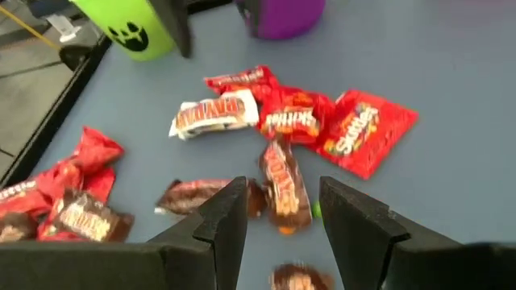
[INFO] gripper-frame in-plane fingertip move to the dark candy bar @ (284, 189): 1 centimeter to the right / 4 centimeters down
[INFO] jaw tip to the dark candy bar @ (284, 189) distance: 9 centimeters
